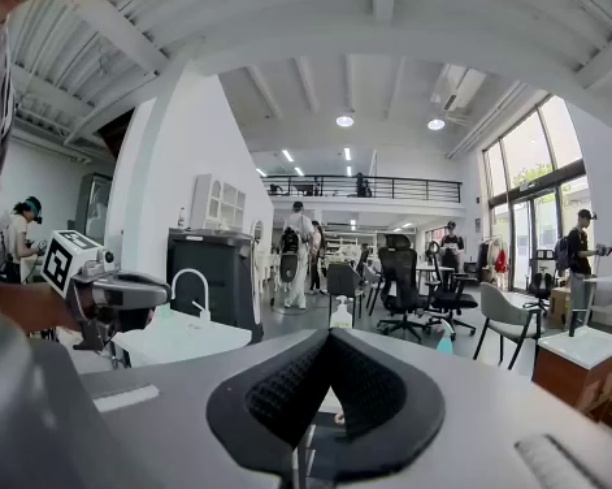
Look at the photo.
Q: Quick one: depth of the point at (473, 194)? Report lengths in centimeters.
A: Roughly 486.6 cm
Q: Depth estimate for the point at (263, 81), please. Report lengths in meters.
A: Roughly 4.981 m
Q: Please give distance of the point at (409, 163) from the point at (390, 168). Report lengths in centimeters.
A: Roughly 76.8 cm
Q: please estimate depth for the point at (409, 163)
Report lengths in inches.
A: Roughly 242.7 in
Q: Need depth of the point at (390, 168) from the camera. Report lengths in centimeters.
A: Roughly 639.6 cm
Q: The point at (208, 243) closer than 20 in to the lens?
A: No
